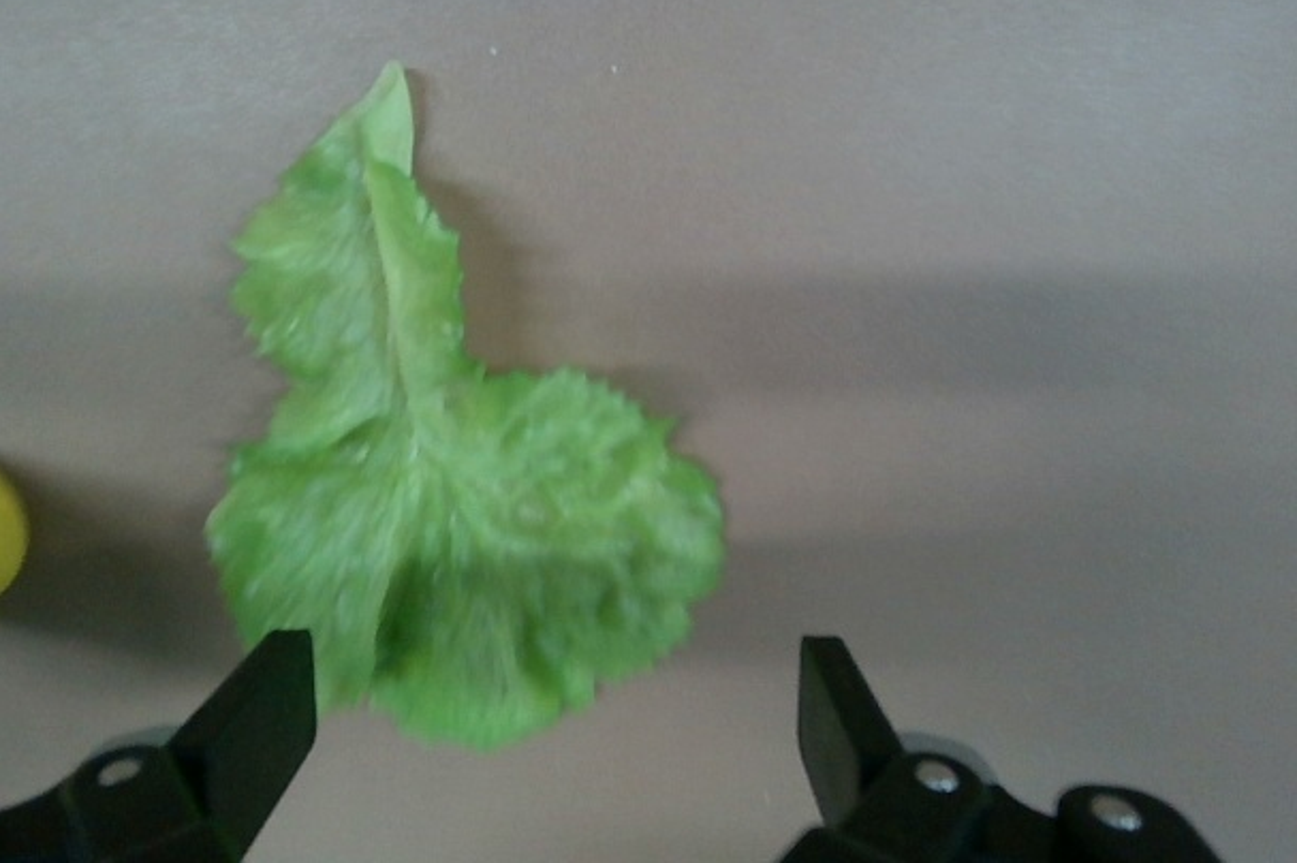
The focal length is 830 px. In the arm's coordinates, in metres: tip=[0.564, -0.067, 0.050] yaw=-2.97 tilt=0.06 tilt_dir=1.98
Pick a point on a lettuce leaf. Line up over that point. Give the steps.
Lettuce leaf: pixel (492, 543)
Going straight down, the gripper lands at: (571, 557)
Gap right in the picture: about -0.020 m
Gap up in the picture: about 0.004 m
Picture right, in the arm's axes = (cos(yaw), sin(yaw)) = (cos(-2.97), sin(-2.97)) = (-0.985, -0.171)
Picture up, in the arm's axes = (-sin(yaw), cos(yaw)) = (0.171, -0.985)
Move = gap right * picture right + gap up * picture up = -0.020 * (-0.985, -0.171) + 0.004 * (0.171, -0.985) = (0.020, -0.001) m
Target = tip + move = (0.564, -0.067) + (0.020, -0.001) = (0.584, -0.068) m
Distance to move = sqrt(0.020^2 + (-0.001)^2) = 0.02002 m
Lined up before moving (within 0.02 m)? 0.02002 >= 0.02, so no
